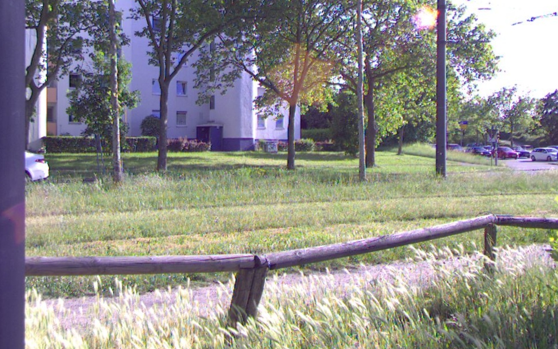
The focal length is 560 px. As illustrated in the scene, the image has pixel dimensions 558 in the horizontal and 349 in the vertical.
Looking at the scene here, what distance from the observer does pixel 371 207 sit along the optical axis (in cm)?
1141

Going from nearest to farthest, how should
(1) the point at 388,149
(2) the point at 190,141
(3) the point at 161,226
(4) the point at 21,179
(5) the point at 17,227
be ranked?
(5) the point at 17,227 → (3) the point at 161,226 → (4) the point at 21,179 → (2) the point at 190,141 → (1) the point at 388,149

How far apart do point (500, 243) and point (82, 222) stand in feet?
19.5

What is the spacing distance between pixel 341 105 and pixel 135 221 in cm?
4236

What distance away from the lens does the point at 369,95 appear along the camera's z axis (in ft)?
122

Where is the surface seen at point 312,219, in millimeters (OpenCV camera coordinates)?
(545, 725, 9729)

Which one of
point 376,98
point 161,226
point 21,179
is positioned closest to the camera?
point 161,226

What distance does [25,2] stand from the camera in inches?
823

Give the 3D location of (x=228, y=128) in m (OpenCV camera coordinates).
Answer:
(-4.73, -4.03, 51.42)

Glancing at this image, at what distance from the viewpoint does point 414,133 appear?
69.8m

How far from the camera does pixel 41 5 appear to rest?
1967 centimetres

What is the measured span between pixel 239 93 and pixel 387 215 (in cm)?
4199

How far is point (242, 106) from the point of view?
2041 inches

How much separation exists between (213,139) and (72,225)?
44174mm

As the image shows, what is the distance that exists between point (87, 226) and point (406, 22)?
27826mm

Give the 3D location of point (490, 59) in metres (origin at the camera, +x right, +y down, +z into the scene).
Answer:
(12.06, -6.46, 33.94)

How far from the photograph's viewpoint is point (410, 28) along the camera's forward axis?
107 feet

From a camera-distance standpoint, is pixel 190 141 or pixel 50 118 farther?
pixel 190 141

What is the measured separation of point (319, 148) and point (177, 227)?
142 ft

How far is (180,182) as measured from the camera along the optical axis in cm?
1546

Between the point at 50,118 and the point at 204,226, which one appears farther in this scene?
the point at 50,118

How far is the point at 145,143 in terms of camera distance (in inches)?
1732

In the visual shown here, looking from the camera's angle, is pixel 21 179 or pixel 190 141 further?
pixel 190 141
